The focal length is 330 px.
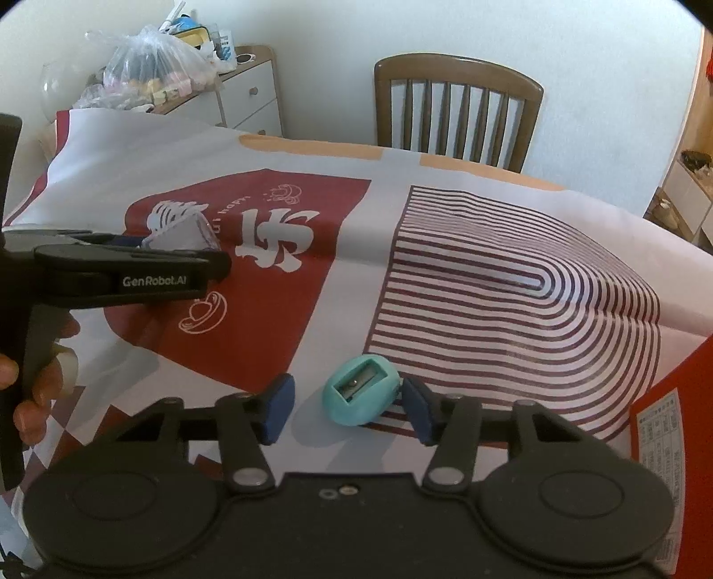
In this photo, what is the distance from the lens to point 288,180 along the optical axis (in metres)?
0.289

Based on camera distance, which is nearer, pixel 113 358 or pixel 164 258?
pixel 164 258

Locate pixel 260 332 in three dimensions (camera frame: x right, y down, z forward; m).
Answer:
(-0.052, 0.016, 0.188)

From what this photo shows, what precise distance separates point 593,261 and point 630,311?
50 mm

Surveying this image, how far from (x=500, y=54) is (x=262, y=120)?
2.244 feet

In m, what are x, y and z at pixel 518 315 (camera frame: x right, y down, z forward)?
(0.102, 0.007, 0.183)

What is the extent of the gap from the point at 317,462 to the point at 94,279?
125 millimetres

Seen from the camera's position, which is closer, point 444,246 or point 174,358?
point 174,358

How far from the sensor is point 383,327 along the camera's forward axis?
0.187 m

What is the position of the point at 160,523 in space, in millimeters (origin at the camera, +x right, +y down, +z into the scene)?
(-31, 36, 39)

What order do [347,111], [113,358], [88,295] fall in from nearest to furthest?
[88,295] < [113,358] < [347,111]

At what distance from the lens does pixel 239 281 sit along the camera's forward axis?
211 millimetres

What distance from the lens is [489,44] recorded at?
596 mm

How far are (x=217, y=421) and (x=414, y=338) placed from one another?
0.125 metres

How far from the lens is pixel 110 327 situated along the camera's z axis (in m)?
0.191

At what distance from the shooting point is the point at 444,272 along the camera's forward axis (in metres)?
0.204

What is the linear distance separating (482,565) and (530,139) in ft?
3.180

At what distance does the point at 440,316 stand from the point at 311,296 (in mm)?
78

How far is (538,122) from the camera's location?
0.717m

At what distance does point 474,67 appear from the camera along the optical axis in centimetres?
64.1

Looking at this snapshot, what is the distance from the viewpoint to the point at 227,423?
0.077 metres

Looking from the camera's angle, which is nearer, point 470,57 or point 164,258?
point 164,258

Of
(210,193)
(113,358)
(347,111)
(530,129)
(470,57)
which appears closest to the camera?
(113,358)
